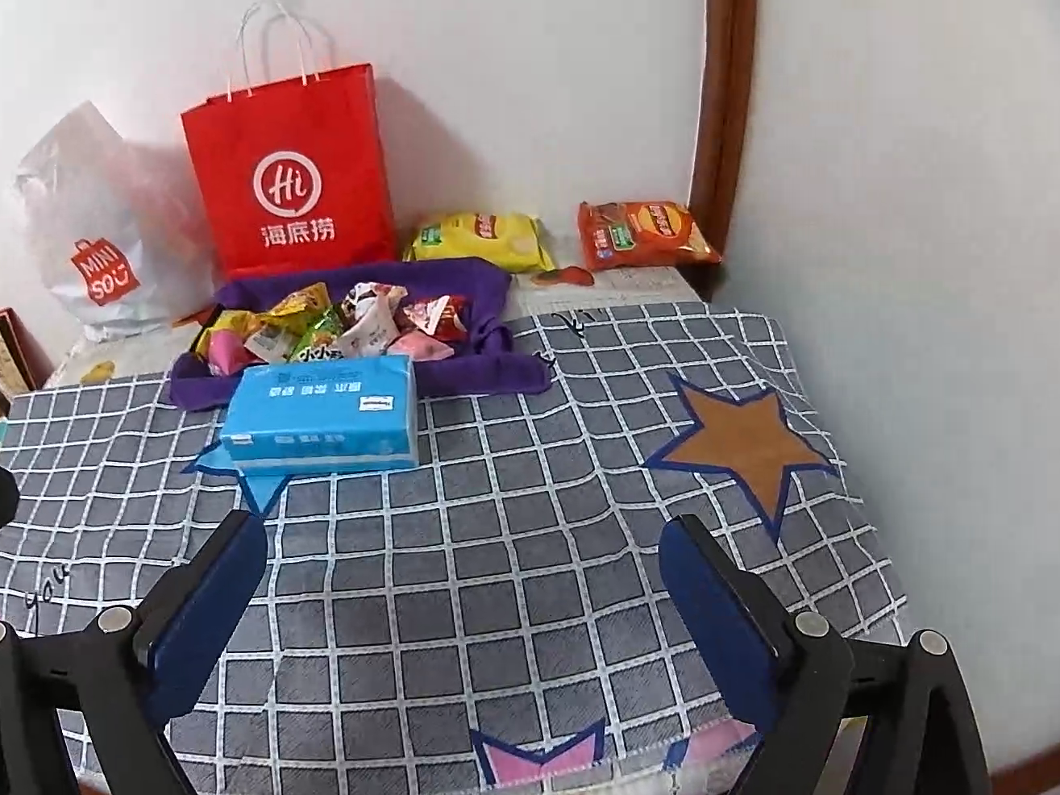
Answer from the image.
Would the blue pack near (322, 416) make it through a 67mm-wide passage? No
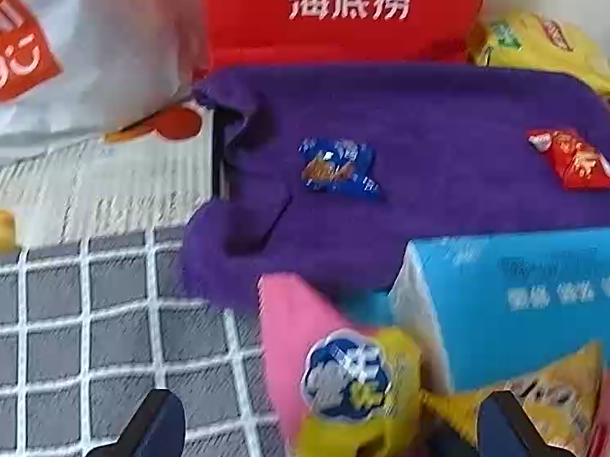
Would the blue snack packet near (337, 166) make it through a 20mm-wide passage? No
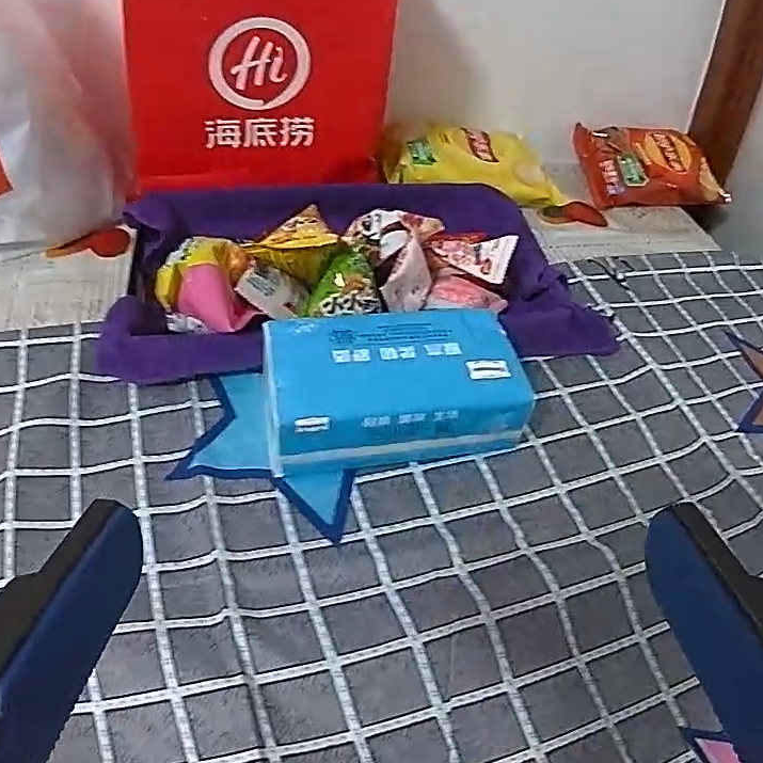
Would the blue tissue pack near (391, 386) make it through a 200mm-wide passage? Yes
